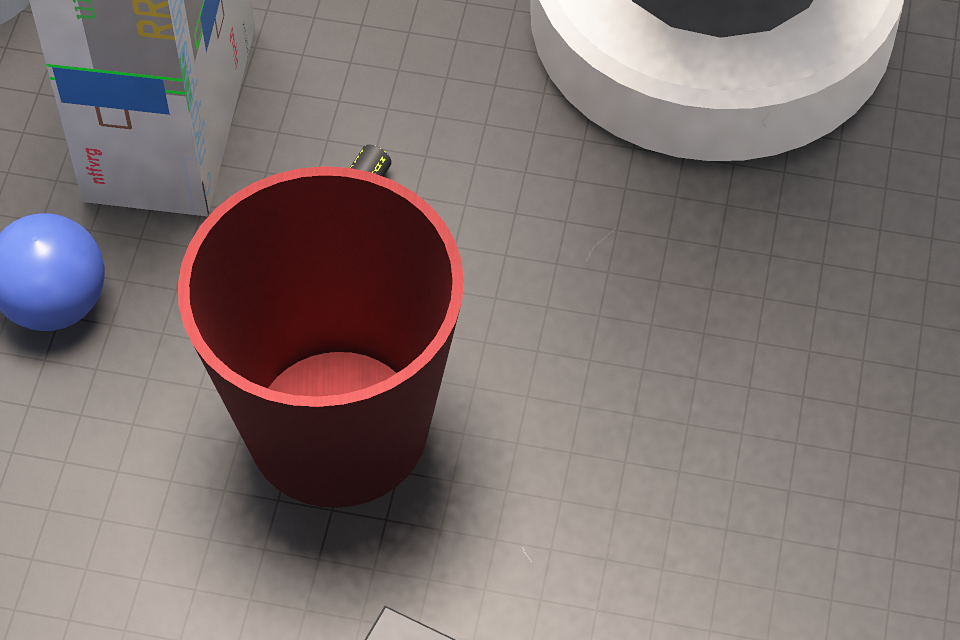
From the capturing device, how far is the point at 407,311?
25.70 inches

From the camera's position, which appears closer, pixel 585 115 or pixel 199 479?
pixel 199 479

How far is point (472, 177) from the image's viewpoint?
720 mm

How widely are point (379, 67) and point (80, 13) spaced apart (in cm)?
13.5

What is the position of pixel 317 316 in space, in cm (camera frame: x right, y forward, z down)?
(-4.8, 66.8, -0.1)

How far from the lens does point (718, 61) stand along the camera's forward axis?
700 millimetres

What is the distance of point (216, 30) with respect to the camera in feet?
2.269

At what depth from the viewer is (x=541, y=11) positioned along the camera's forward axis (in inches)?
28.36

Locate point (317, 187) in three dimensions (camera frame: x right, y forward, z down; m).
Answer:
(-0.045, 0.628, -0.037)

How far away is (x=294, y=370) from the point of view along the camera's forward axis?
0.678 m

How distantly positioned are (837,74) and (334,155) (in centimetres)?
16.0

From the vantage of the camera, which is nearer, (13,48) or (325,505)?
(325,505)

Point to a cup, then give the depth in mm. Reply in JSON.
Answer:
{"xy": [325, 326], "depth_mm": 672}

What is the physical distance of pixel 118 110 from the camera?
0.670 m

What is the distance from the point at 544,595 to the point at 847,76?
0.622 ft

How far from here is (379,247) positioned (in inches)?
25.26

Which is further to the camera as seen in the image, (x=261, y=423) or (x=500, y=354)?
(x=500, y=354)

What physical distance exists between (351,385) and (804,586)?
0.145 m
